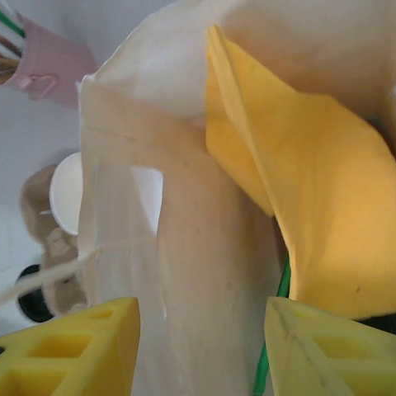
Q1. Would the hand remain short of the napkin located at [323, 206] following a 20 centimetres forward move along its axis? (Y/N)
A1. N

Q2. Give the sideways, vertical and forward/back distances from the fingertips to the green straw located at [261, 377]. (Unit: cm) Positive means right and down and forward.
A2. (+4.1, +13.7, +7.4)

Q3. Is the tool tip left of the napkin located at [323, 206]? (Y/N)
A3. Y

